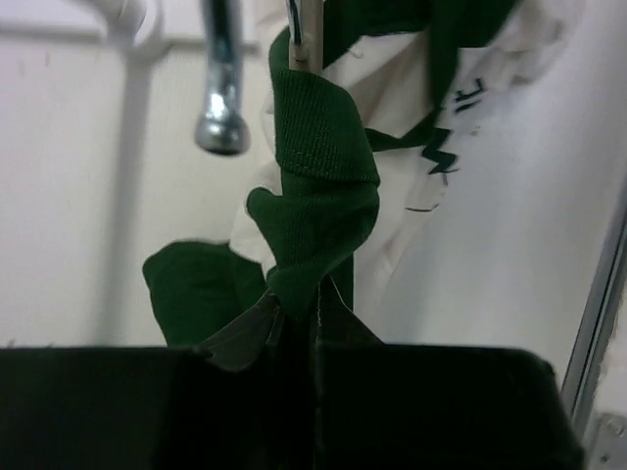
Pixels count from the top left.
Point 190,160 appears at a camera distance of 13 inches.
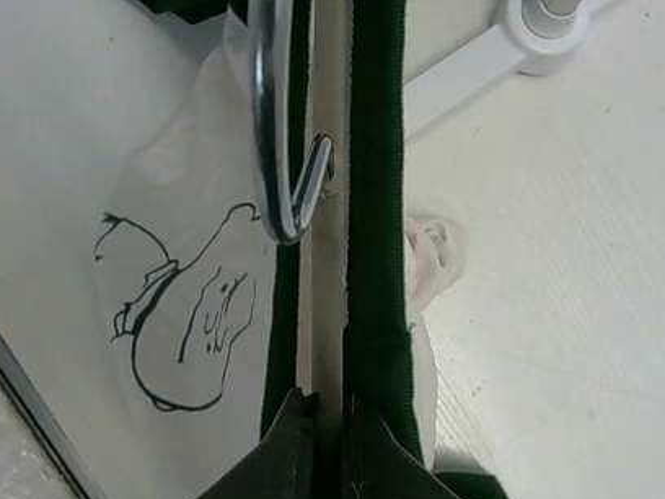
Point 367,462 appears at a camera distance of 4 inches.
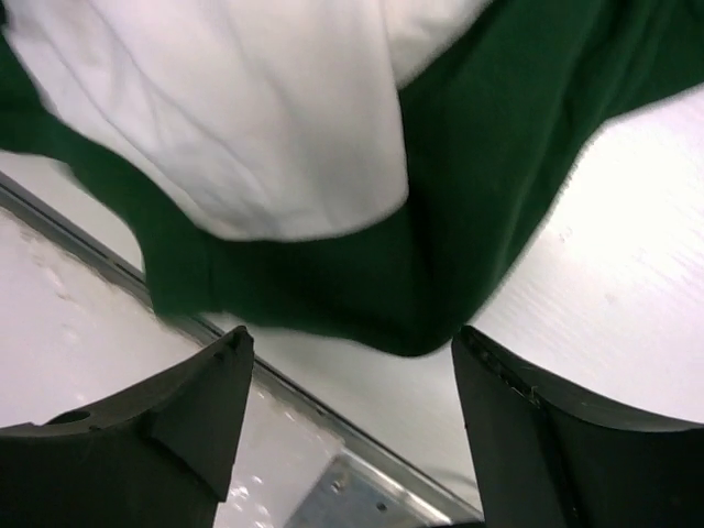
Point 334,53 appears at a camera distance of 5 inches.
